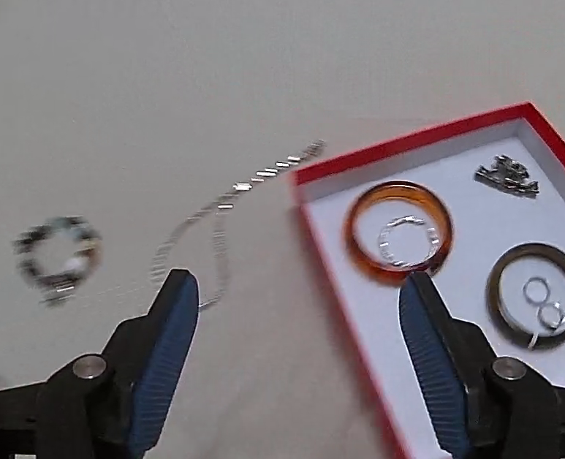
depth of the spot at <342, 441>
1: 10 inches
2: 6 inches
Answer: 1
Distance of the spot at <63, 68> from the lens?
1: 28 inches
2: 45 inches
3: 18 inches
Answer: 3
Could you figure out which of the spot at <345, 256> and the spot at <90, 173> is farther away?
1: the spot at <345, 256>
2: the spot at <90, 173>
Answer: 2
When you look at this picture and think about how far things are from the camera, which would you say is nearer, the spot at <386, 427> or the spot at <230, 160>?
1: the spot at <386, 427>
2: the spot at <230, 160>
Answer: 1
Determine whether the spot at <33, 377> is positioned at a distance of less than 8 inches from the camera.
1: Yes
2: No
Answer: 2
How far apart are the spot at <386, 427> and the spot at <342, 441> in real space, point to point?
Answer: 1 inch
